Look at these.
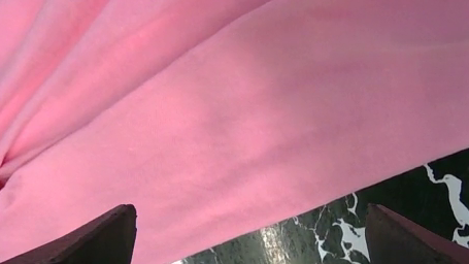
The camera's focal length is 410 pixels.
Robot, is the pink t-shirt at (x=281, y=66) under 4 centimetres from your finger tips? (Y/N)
N.
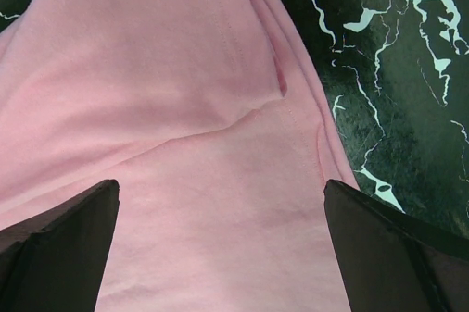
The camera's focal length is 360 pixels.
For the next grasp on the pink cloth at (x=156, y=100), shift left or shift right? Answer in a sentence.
Horizontally, the pink cloth at (x=156, y=100) is offset from the gripper to the left.
